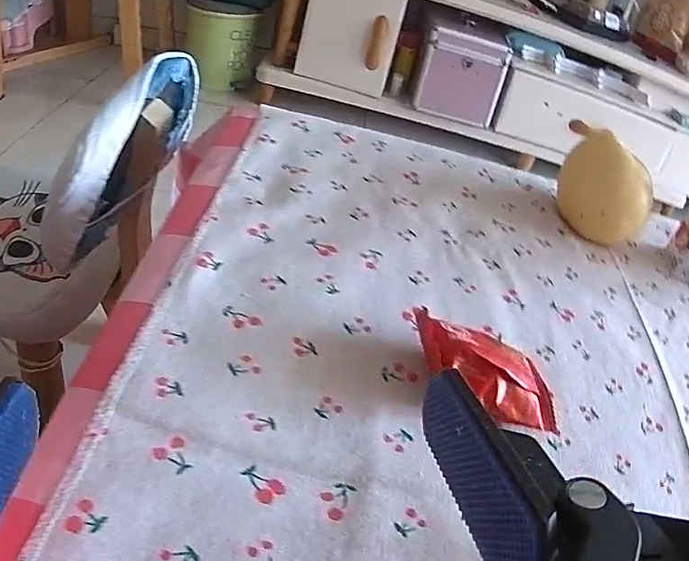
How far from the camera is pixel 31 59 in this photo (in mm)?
1388

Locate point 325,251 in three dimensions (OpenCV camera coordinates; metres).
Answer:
(-0.011, -0.016, 0.315)

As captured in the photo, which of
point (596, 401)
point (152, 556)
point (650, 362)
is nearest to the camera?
point (152, 556)

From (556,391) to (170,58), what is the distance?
401 mm

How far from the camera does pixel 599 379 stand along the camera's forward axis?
0.958 feet

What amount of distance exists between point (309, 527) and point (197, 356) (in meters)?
0.090

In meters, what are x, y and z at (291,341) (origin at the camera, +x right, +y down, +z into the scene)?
(-0.024, 0.028, 0.258)

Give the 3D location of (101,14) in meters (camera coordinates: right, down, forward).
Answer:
(-0.787, -0.893, 1.577)

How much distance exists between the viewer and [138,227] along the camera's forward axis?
48.3 cm

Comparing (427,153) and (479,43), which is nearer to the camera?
(427,153)

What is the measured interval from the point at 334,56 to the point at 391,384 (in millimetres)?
1269

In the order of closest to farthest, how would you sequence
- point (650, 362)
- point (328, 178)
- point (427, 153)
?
point (650, 362) < point (328, 178) < point (427, 153)

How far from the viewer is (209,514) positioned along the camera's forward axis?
7.21 inches

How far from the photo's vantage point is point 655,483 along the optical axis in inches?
9.54

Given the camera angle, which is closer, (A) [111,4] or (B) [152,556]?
(B) [152,556]

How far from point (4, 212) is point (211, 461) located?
0.494 m

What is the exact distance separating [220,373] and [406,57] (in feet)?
4.351

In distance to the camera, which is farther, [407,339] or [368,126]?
[368,126]

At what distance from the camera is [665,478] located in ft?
0.810

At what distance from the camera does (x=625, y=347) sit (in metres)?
0.319

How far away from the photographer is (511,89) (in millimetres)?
1352

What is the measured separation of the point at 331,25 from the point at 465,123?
43.1cm

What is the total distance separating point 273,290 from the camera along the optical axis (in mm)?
281
